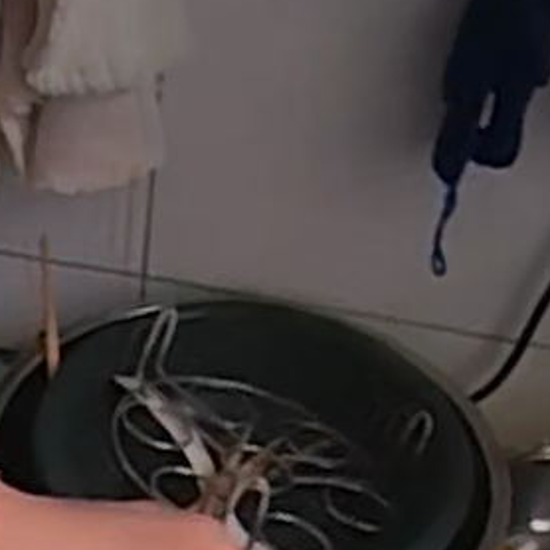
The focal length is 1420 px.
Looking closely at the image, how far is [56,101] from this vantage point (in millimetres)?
757

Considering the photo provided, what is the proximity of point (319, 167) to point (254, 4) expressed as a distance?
0.112 m

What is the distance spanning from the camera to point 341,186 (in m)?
0.864

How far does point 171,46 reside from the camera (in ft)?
2.646

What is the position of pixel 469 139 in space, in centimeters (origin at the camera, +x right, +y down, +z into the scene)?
(10.5, -7.3, 77.9)

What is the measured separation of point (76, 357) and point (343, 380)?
6.39 inches

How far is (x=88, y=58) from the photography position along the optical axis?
0.725m

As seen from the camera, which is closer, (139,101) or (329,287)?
(139,101)

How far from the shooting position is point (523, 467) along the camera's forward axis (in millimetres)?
868

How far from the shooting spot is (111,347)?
2.814ft

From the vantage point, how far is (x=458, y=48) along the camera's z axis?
2.628 ft

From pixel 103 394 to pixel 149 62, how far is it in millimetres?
197

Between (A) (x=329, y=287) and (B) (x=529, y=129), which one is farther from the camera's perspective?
(A) (x=329, y=287)

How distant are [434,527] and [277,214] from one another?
224 millimetres

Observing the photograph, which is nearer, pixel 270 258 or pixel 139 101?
pixel 139 101

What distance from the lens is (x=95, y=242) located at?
34.32 inches

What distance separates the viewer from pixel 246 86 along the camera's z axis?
0.831 m

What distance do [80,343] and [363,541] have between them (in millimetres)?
216

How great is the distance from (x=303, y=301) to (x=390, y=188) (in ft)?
0.313

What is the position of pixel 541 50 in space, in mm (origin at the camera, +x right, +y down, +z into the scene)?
(140, -119, 767)

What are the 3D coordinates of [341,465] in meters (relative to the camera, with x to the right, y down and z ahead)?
(0.039, 0.112, 0.829)
